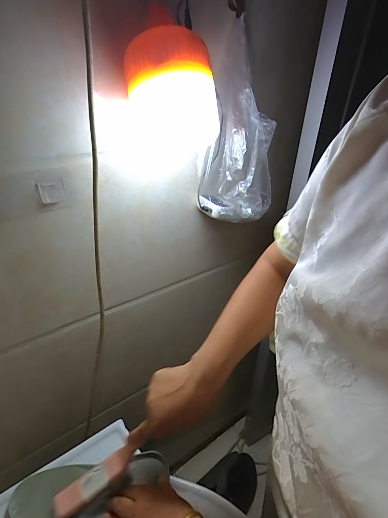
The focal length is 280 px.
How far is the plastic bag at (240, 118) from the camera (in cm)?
50.6
